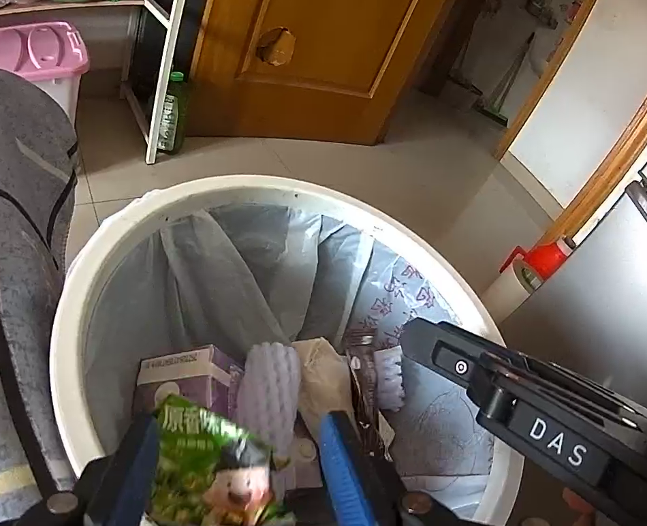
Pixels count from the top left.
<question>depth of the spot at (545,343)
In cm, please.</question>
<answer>Approx. 62.0 centimeters</answer>
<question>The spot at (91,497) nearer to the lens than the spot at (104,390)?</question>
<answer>Yes</answer>
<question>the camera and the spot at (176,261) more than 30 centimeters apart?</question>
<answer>No</answer>
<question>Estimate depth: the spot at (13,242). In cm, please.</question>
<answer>Approx. 16.2 centimeters</answer>
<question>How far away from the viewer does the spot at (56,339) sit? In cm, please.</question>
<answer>Approx. 13.3 centimeters</answer>
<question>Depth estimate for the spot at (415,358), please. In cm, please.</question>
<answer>Approx. 18.1 centimeters</answer>
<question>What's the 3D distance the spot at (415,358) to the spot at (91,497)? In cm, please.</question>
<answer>Approx. 14.6 centimeters</answer>
